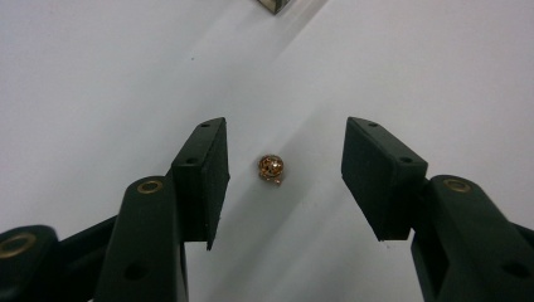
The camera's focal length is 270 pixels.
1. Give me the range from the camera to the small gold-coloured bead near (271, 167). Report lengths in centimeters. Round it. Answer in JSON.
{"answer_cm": 13}
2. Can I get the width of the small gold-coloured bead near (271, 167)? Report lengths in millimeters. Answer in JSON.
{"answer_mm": 11}
